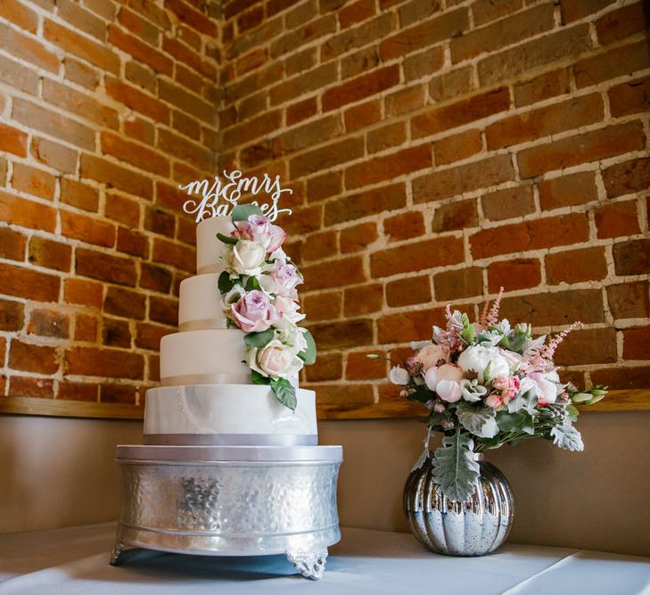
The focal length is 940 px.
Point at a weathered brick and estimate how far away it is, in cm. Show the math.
Pixel: (581, 149)
Opposite edges: (519, 165), (643, 133)
Size in the image = √((643 − 519)² + (165 − 133)²) = 128 px
Real size ≈ 24.1 cm
Distance from the camera = focal length × real size ÷ size in the image = 940 × 24.1 ÷ 128 = 177.0 cm
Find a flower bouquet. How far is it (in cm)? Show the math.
Pixel: (489, 393)
Opposite edges: (403, 395), (603, 386)
Size in the image = √((603 − 403)² + (395 − 386)²) = 200 px
Real size ≈ 33.0 cm
Distance from the camera = focal length × real size ÷ size in the image = 940 × 33.0 ÷ 200 = 155.1 cm
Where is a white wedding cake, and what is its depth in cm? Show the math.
Pixel: (223, 351)
Opposite edges: (225, 443), (244, 218)
Size in the image = √((244 − 225)² + (443 − 218)²) = 226 px
Real size ≈ 36.1 cm
Distance from the camera = focal length × real size ÷ size in the image = 940 × 36.1 ÷ 226 = 150.2 cm
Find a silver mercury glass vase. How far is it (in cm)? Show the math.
Pixel: (459, 516)
Opposite edges: (404, 508), (512, 516)
Size in the image = √((512 − 404)² + (516 − 508)²) = 108 px
Real size ≈ 17.8 cm
Distance from the camera = focal length × real size ÷ size in the image = 940 × 17.8 ÷ 108 = 154.9 cm
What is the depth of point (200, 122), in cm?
238.2
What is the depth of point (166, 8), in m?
2.327
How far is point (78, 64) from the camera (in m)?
2.063
